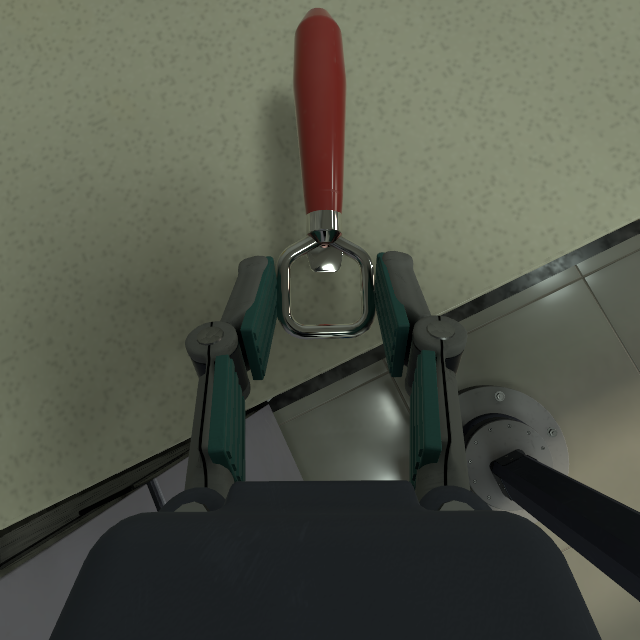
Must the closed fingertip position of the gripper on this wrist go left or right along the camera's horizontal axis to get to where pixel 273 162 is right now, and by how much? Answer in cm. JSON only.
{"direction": "left", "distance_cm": 3.1}

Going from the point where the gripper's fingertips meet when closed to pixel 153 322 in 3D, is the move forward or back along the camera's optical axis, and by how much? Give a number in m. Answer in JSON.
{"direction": "forward", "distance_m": 0.076}

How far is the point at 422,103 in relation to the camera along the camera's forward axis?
0.721 ft

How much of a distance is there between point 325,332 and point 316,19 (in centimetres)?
12.8

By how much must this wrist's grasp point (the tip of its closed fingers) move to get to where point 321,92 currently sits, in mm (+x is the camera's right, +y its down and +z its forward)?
(-2, -84, 7)

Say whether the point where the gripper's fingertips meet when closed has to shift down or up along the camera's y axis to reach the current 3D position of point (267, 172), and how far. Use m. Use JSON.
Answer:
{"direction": "up", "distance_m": 0.084}

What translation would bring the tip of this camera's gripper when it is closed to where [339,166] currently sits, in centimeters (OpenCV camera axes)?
(0.6, -5.6, 1.0)

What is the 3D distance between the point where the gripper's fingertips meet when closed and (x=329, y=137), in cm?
6.6

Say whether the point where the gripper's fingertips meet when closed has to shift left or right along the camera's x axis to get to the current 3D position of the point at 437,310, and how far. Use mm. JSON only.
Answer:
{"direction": "right", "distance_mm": 66}

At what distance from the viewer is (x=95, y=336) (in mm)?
213

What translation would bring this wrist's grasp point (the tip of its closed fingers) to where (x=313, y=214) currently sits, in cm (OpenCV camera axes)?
(-0.5, -3.5, 0.8)

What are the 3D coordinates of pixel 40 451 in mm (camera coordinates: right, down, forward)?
(-163, 77, 207)

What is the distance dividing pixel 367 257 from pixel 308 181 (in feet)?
0.13

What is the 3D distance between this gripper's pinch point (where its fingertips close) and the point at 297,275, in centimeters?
7.9

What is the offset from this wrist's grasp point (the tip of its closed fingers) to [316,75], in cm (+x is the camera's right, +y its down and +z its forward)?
(-0.4, -9.1, 0.7)

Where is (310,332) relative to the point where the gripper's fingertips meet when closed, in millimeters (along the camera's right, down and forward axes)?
(-6, 13, 9)

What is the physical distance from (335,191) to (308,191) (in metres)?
0.01

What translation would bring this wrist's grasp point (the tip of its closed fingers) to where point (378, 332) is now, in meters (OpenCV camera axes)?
(0.032, 0.015, 0.069)

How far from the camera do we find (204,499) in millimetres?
68

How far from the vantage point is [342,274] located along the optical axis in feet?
0.69
